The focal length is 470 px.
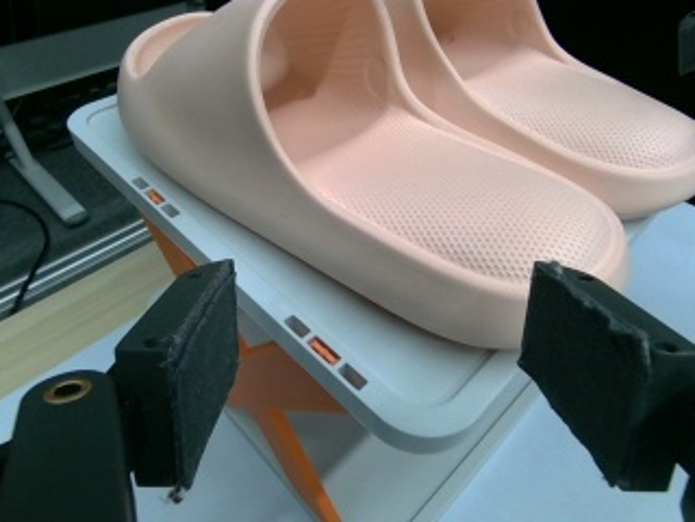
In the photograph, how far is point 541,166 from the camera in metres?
0.18

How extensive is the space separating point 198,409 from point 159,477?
0.01m

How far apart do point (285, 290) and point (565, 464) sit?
24.4cm

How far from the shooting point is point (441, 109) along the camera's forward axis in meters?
0.22

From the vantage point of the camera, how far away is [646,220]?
0.21 m

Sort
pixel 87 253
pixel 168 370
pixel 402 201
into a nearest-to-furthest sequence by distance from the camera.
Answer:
1. pixel 168 370
2. pixel 402 201
3. pixel 87 253

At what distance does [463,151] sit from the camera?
7.39 inches

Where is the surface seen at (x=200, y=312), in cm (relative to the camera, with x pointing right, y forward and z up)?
(-2.5, 7.9, -0.9)

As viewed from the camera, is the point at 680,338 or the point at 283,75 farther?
the point at 283,75

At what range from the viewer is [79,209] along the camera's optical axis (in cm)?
143.3

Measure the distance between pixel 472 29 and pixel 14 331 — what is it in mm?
414

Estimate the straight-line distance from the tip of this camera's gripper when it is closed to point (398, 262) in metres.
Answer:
0.04

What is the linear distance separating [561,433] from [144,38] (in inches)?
13.75

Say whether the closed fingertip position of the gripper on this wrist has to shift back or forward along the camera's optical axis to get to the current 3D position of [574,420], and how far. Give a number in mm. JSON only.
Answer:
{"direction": "back", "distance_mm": 31}

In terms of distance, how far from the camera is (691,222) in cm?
48.2

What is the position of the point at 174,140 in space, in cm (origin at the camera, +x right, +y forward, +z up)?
(-7.2, 19.5, 5.0)

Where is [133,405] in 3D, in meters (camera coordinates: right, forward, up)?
(-0.031, 0.068, -0.021)

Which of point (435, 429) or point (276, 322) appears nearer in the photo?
point (435, 429)

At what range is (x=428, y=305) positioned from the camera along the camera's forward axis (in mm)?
148

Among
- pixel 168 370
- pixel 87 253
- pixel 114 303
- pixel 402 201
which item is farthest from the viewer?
pixel 87 253

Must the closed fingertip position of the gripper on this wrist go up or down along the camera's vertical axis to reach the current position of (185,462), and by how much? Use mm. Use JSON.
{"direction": "down", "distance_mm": 23}

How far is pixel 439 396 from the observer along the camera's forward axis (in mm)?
146

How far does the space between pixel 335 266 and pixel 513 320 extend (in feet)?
0.20

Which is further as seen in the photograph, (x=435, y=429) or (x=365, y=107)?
(x=365, y=107)

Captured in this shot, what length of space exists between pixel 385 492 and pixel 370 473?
14 mm

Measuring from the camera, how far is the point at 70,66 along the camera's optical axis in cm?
153.8

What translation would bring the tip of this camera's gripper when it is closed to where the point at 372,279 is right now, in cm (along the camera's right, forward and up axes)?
(0.0, 4.3, 0.2)
